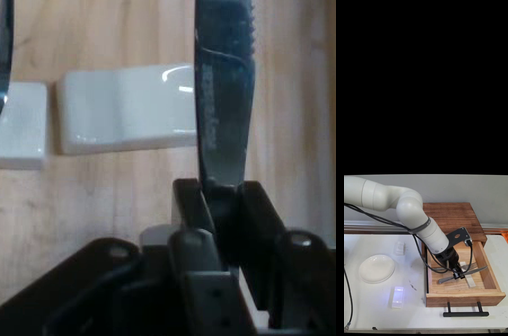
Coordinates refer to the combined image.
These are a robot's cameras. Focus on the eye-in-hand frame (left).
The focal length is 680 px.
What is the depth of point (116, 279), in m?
0.129
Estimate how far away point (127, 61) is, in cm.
29.4
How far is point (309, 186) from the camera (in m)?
0.287
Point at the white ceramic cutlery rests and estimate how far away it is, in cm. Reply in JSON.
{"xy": [123, 109], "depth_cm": 27.2}
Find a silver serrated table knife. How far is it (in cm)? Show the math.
Pixel: (224, 63)
Edges: (195, 16), (252, 16)
Span in the image = 252 - 195 = 57 px
True span ≈ 1.4 cm
Distance = focal length * true span / span in the image = 680 * 1.4 / 57 = 16.7 cm
